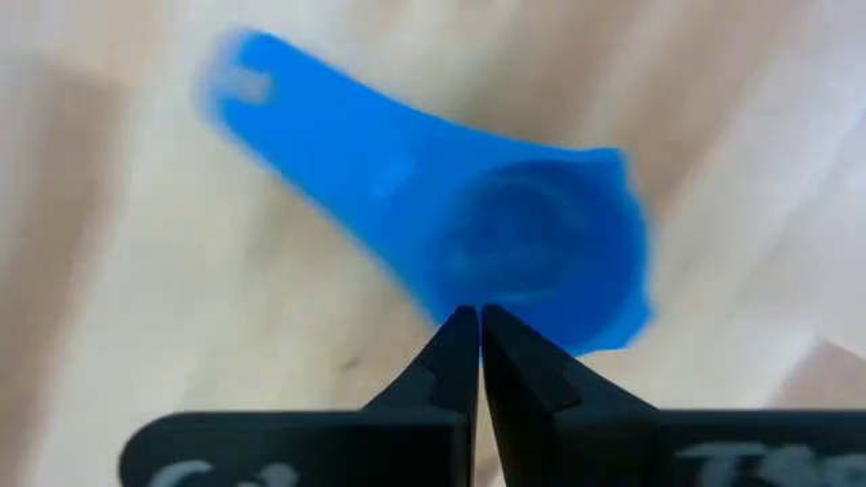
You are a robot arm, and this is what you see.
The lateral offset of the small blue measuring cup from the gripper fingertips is 0.010 m to the right.
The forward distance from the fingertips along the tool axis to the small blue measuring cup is 0.044 m.
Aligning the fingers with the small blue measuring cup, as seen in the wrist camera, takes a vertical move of 0.015 m up.
